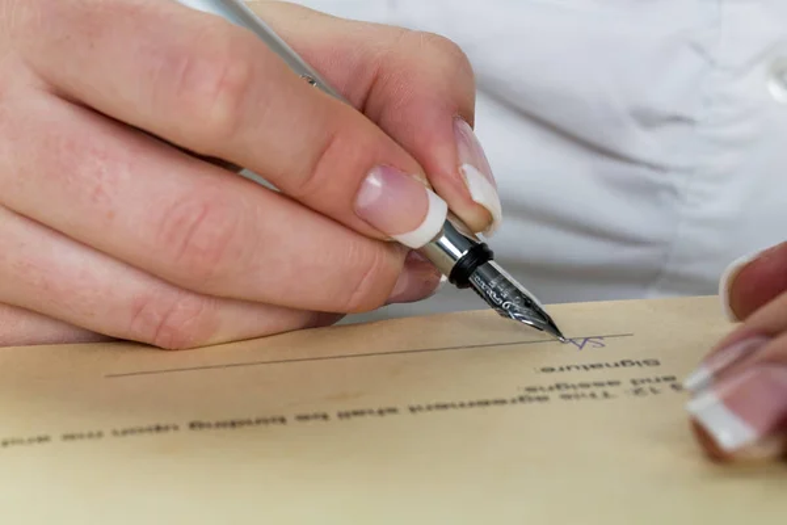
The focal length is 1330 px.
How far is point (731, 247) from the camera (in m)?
0.245
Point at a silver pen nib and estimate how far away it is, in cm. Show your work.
Pixel: (512, 298)
Edges: (475, 271), (565, 340)
Size in the image = sqrt((565 - 475)^2 + (340 - 271)^2) = 113 px
Real size: about 1.7 cm
Distance from the camera = focal length * real size / size in the image = 1330 * 1.7 / 113 = 20.0 cm
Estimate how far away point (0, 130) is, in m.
0.189
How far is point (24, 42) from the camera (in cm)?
18.6
